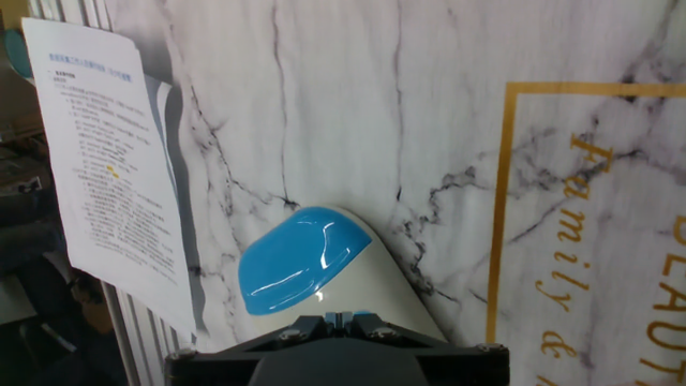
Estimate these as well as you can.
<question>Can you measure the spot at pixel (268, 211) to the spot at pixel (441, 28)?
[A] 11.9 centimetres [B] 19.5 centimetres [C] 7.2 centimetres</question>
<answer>B</answer>
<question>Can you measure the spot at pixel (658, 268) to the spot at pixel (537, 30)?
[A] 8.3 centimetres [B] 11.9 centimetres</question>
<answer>B</answer>
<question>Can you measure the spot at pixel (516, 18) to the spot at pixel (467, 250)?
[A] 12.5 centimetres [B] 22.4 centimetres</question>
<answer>A</answer>
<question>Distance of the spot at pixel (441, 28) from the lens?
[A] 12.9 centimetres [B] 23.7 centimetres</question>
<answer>B</answer>
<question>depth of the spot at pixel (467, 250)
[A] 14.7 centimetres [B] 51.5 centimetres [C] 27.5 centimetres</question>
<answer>C</answer>
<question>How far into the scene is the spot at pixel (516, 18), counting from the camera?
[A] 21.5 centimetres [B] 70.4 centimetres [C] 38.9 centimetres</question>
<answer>A</answer>
